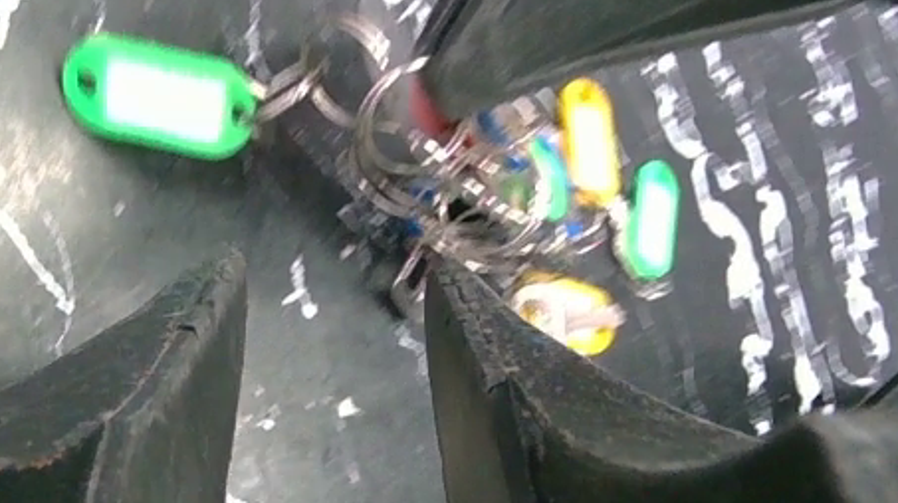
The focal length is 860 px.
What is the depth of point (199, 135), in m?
0.21
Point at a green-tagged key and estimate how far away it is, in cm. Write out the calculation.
Position in the image: (159, 98)
Opposite edges: (61, 75), (255, 116)
Apparent size = √((255 − 61)² + (116 − 75)²) = 198 px
Actual size ≈ 4.8 cm
Distance from the camera = focal length × actual size / apparent size = 860 × 4.8 / 198 = 20.8 cm
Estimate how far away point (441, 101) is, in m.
0.16
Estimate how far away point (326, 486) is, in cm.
22.4
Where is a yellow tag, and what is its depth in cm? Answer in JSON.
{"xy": [585, 103], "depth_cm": 30.7}
